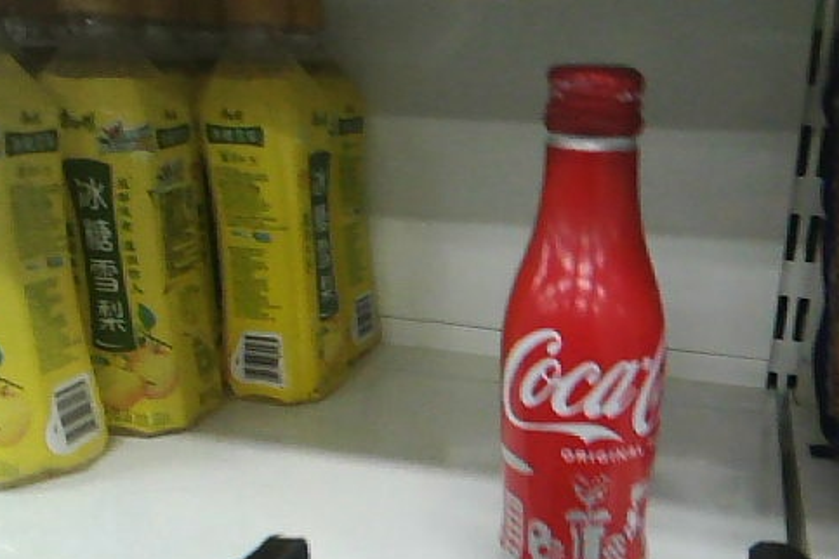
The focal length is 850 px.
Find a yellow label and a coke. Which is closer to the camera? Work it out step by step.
Yellow label: pixel (40, 419), depth ≈ 37.9 cm
Coke: pixel (586, 318), depth ≈ 24.7 cm
Depths: 24.7 < 37.9
Closer to the camera: coke
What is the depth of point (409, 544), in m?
0.359
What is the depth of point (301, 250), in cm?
46.4
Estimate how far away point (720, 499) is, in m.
0.408
